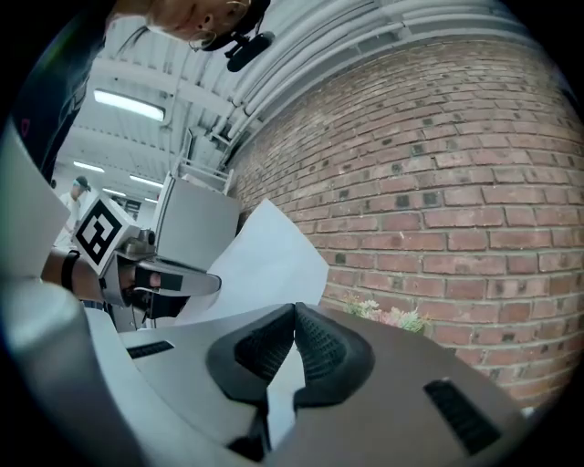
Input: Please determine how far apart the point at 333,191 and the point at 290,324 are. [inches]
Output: 20.9
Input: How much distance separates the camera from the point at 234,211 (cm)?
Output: 100.2
